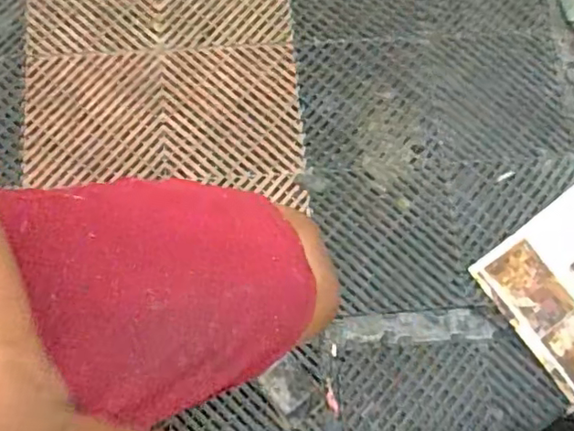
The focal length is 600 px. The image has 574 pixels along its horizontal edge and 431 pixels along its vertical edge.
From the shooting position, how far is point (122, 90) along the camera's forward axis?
2.782 ft

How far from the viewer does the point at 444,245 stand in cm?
87.1

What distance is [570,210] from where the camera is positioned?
2.924 feet

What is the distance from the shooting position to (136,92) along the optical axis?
33.42 inches

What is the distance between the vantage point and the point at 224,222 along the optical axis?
0.509 metres

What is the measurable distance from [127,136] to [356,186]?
336mm

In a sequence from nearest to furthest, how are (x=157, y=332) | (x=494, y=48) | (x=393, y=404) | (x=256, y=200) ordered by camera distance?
(x=157, y=332) < (x=256, y=200) < (x=393, y=404) < (x=494, y=48)

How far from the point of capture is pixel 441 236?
87.0cm

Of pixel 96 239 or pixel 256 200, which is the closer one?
pixel 96 239

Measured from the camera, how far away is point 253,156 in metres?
0.860

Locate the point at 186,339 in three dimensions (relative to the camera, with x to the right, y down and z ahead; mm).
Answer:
(-81, 95, 478)

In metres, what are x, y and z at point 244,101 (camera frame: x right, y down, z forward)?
(-0.066, -0.172, 0.875)

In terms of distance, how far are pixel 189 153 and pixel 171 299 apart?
15.87 inches

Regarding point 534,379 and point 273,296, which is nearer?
point 273,296

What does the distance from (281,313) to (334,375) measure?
14.79 inches

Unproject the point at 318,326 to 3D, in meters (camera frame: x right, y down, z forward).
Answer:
(0.024, 0.090, 0.525)

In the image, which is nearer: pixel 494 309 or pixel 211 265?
pixel 211 265

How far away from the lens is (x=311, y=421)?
2.685 ft

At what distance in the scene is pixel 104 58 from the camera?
85.6 centimetres

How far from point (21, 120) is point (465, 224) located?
65.2 cm

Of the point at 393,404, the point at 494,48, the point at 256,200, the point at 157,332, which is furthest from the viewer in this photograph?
the point at 494,48

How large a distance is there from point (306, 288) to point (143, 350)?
5.38 inches

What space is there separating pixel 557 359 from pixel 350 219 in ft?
1.073
